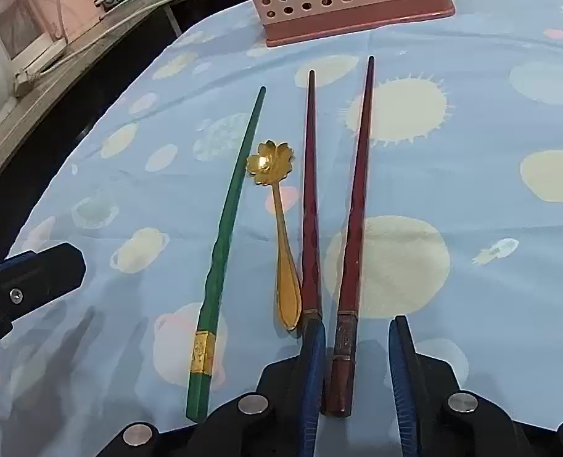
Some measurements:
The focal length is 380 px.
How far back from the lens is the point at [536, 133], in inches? Looks like 6.4 inches.
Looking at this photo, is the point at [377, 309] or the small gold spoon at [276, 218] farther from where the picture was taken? I'd go with the small gold spoon at [276, 218].
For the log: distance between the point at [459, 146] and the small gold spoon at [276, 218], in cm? Close to 10.1 centimetres.
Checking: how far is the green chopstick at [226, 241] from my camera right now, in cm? Maybe 19.7 centimetres.
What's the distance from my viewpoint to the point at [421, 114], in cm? Looks like 20.3 centimetres.
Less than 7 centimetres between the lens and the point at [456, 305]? no
